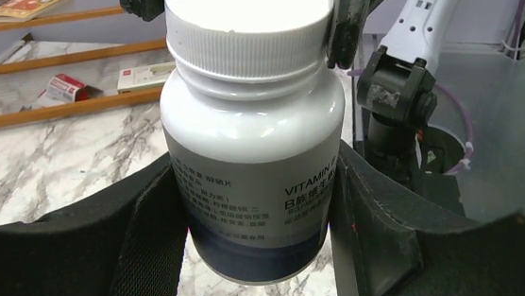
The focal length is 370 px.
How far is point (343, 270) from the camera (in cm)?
11.3
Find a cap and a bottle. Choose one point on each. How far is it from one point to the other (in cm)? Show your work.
Cap: pixel (245, 21), depth ≈ 7.4 cm
Bottle: pixel (253, 100), depth ≈ 8.1 cm
Gap across the image ≈ 1.6 cm
Depth gap = 8.1 - 7.4 = 0.7 cm
Distance = √(gap across the image² + depth gap²) = √(1.6² + 0.7²) = 1.7 cm
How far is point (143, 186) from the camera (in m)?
0.09
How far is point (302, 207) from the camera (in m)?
0.10
